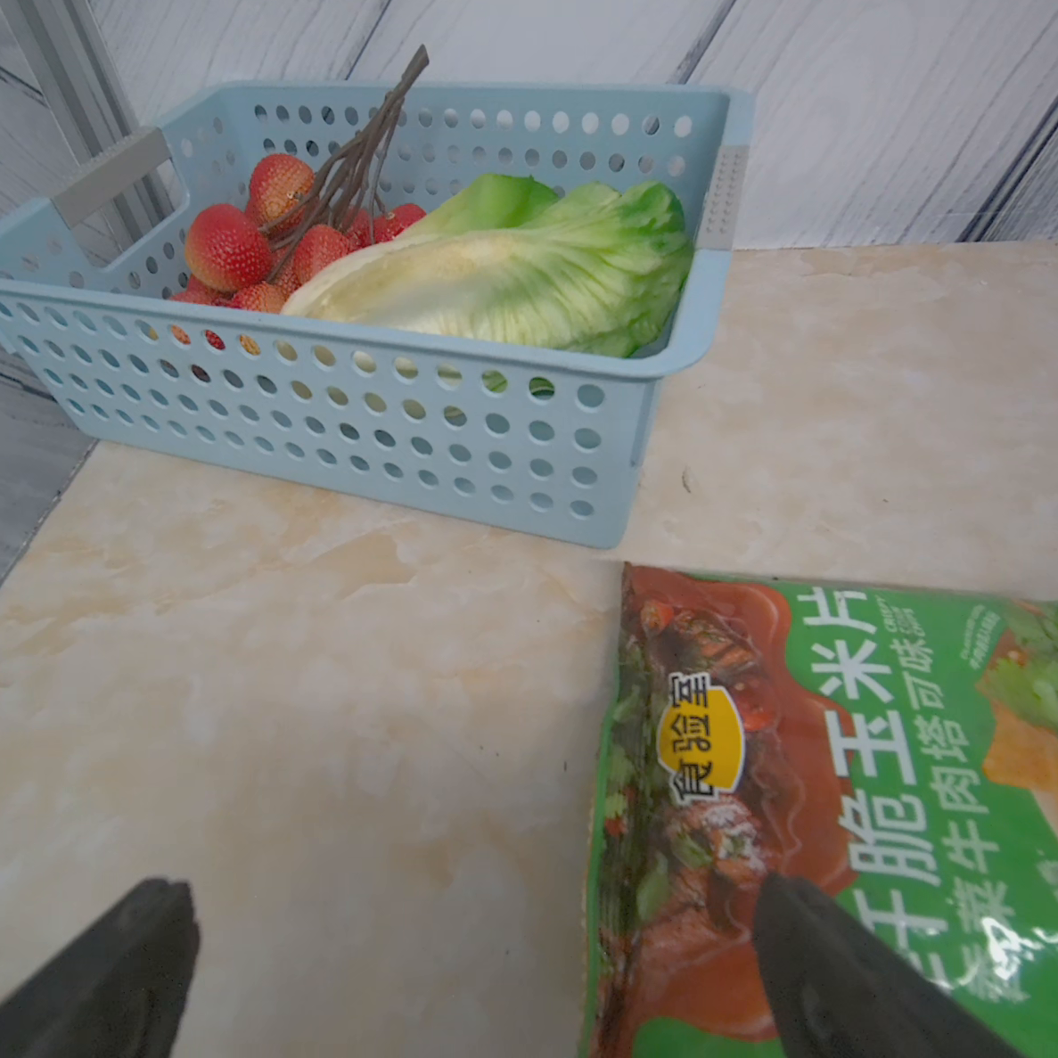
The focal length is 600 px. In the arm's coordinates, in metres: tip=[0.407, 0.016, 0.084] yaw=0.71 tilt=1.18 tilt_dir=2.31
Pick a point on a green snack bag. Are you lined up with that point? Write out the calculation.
Green snack bag: pixel (923, 751)
Spot straight below the gripper: (474, 968)
Error right in the picture ~ 0.105 m
Error up in the picture ~ 0.032 m
Picture right, in the arm's axes = (cos(yaw), sin(yaw)) = (cos(0.71), sin(0.71)) = (0.758, 0.652)
Picture up, in the arm's axes = (-sin(yaw), cos(yaw)) = (-0.652, 0.758)
Move = error right * picture right + error up * picture up = 0.105 * (0.758, 0.652) + 0.032 * (-0.652, 0.758) = (0.059, 0.093) m
Goal = tip + move = (0.407, 0.016) + (0.059, 0.093) = (0.466, 0.109) m
Length of the move = sqrt(0.059**2 + 0.093**2) = 0.110 m
Lined up (within 0.02 m)? 0.110 >= 0.02, so no
